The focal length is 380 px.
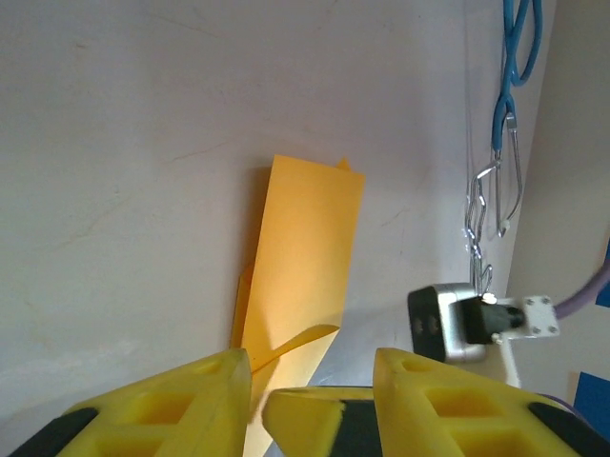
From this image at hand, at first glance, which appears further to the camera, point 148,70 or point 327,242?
point 327,242

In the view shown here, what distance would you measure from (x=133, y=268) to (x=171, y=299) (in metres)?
0.021

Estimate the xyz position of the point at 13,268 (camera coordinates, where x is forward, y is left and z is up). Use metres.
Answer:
(0.108, 0.085, -0.012)

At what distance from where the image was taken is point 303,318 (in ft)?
0.692

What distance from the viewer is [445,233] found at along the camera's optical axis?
0.374 metres

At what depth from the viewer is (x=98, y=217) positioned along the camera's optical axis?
123 millimetres

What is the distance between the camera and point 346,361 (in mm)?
265

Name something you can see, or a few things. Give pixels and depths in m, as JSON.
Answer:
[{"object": "paper sheet", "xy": [305, 248], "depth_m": 0.201}]

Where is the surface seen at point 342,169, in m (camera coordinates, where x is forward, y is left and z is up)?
(0.218, -0.021, 0.034)

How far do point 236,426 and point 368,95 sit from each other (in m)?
0.203

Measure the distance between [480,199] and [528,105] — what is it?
23.7cm

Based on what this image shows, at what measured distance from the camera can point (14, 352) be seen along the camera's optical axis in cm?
11.2

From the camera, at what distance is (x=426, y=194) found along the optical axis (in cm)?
32.1

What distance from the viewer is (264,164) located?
6.90 inches

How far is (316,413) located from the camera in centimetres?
15.2

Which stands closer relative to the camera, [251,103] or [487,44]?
[251,103]

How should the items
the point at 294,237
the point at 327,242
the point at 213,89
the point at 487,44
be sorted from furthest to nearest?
the point at 487,44 → the point at 327,242 → the point at 294,237 → the point at 213,89

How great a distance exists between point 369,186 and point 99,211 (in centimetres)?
16.9
